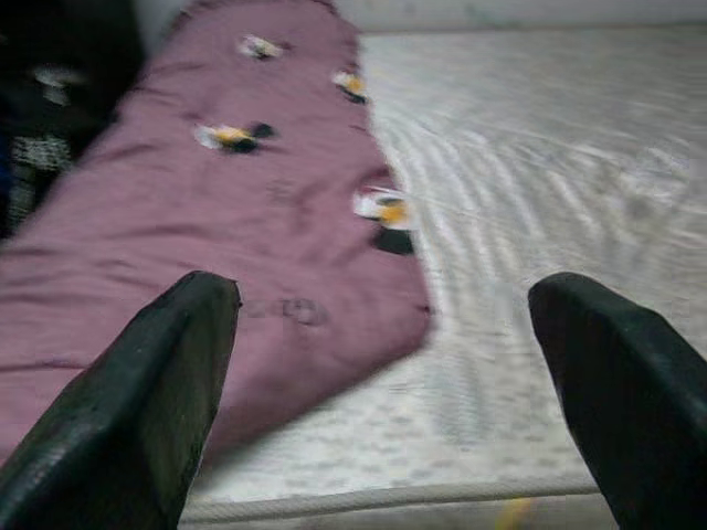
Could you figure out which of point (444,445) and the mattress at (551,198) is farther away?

the mattress at (551,198)

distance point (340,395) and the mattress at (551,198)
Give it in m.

0.437 m

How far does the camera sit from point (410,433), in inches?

14.7 in

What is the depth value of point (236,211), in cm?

58.4 cm

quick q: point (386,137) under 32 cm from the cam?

no

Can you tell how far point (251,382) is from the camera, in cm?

33.9 cm

